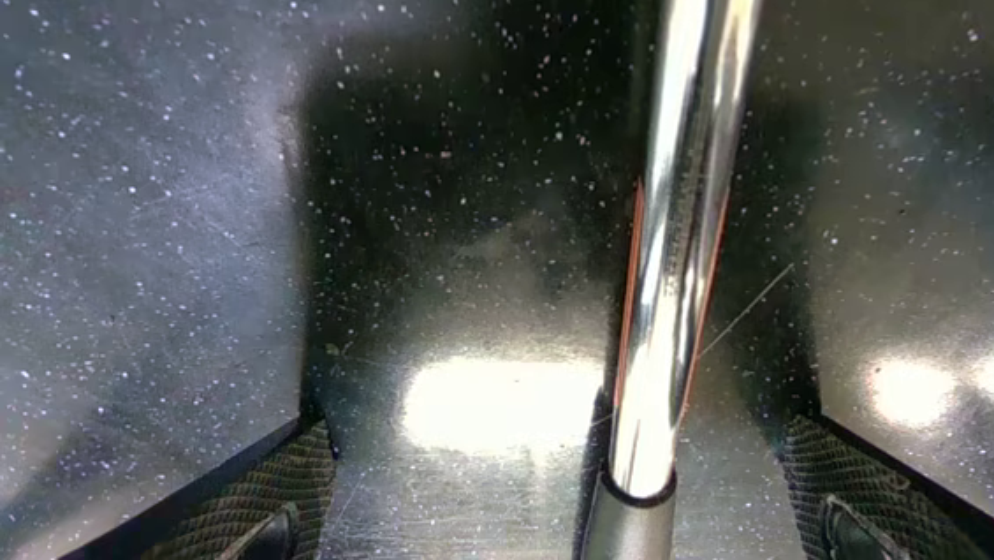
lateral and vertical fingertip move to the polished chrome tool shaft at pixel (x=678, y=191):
Right by 1.5 centimeters, then up by 4.6 centimeters
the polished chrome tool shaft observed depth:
7.2 centimeters
